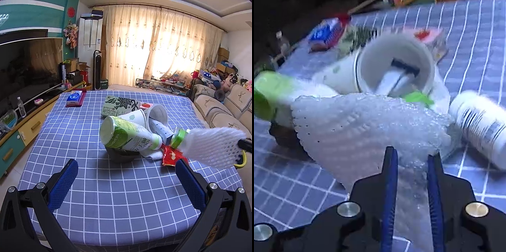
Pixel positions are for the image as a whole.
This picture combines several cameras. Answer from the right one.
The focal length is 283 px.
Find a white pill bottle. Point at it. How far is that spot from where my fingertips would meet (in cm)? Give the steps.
Where the fingertips would meet: pixel (413, 164), depth ~ 12.9 cm
White pill bottle: pixel (493, 128), depth ~ 23.0 cm
Forward = object depth - fingertip depth = 23.0 - 12.9 = 10.1 cm
Right of the fingertips ~ 6.9 cm
Down from the fingertips ~ -0.2 cm
Straight-line distance = sqrt(forward**2 + right**2 + down**2) = sqrt(10.1**2 + 6.9**2 + (-0.2)**2) = 12.2 cm
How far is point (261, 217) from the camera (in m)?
0.263
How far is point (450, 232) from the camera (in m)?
0.070
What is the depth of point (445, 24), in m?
0.527
